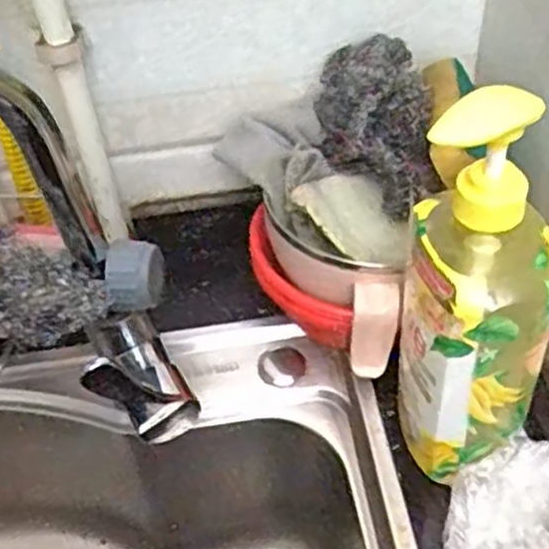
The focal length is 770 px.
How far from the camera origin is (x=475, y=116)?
1.150 feet

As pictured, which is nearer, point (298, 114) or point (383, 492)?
point (383, 492)

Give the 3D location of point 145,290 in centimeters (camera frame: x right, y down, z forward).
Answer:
(-7.8, 1.0, 46.3)

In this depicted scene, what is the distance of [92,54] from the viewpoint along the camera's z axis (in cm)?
56.4

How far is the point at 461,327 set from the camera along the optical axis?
0.395 meters

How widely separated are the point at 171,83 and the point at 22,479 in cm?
37.8

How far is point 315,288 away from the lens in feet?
1.760

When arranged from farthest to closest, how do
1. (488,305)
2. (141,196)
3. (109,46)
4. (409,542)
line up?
(141,196) > (109,46) > (409,542) > (488,305)

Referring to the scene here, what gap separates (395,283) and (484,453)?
0.121 metres

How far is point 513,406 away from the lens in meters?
0.453

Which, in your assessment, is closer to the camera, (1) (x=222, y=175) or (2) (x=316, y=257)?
(2) (x=316, y=257)

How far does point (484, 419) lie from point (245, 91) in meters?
0.313

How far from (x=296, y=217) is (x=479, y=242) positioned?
0.657 feet

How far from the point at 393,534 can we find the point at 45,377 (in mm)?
295

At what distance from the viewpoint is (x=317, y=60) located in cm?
59.0

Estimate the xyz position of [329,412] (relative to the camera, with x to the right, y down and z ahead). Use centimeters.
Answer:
(4.2, 10.4, 57.2)

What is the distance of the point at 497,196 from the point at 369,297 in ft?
0.463

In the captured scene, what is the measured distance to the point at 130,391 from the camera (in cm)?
46.2

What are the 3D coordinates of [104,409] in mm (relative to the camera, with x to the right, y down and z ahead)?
(-129, 103, 581)

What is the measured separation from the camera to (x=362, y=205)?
57.2cm

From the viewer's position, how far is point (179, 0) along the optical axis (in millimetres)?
544

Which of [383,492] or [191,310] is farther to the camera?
[191,310]

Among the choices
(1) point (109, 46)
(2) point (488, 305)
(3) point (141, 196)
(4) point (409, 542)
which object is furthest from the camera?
(3) point (141, 196)
